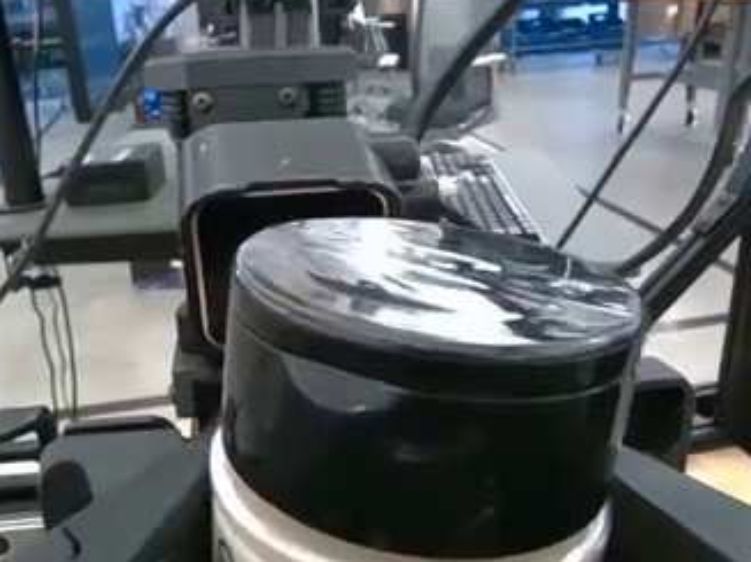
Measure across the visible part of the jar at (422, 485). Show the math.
Real span: about 4.4 cm
Edges: (210, 462), (609, 507)
Span in the image = sqrt((609 - 210)^2 + (507 - 462)^2) = 402 px
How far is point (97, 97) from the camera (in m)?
0.83
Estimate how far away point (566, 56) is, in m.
5.72
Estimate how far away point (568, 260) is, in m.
0.09
